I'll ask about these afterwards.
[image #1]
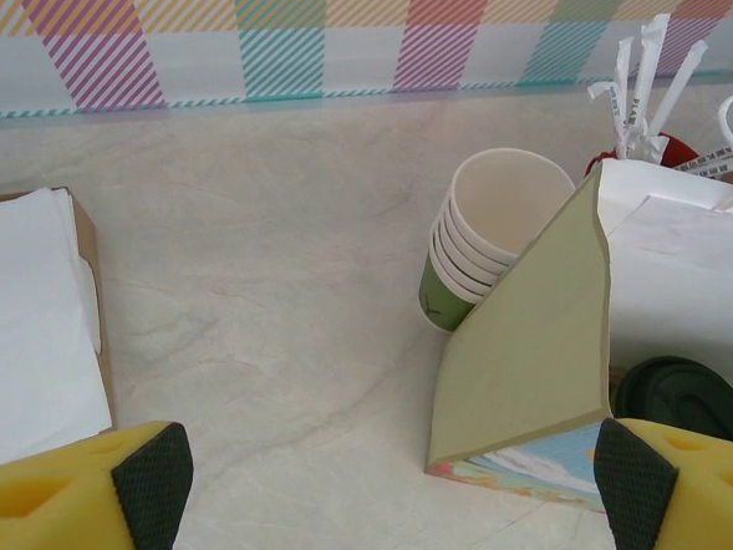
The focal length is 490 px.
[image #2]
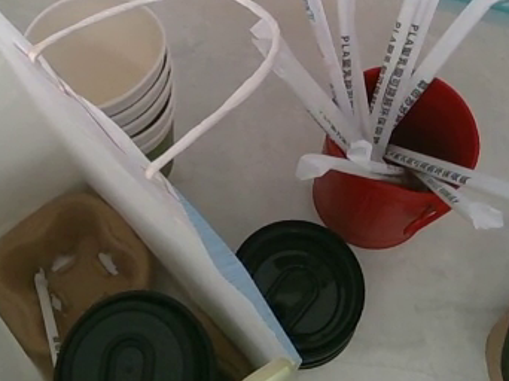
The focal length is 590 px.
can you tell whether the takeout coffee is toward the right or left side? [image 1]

right

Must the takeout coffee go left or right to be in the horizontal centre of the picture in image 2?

right

